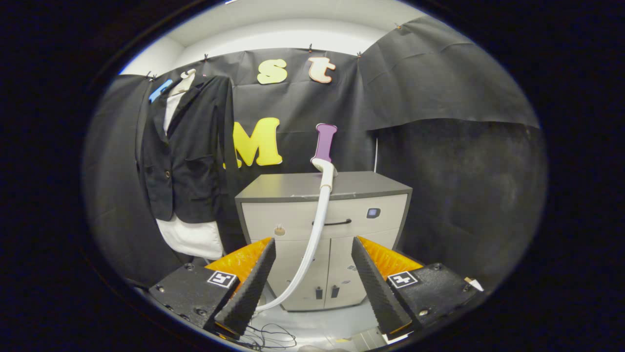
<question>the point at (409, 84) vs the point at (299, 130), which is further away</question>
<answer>the point at (299, 130)</answer>
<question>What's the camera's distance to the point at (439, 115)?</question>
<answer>0.400 metres</answer>
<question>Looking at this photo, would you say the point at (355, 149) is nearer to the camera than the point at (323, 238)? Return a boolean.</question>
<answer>false</answer>
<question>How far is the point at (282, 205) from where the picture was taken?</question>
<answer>0.406 metres</answer>
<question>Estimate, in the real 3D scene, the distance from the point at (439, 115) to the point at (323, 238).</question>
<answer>0.652 metres</answer>
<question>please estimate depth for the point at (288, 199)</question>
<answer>0.402 metres</answer>
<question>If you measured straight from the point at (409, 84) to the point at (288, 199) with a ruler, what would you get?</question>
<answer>0.722 metres</answer>
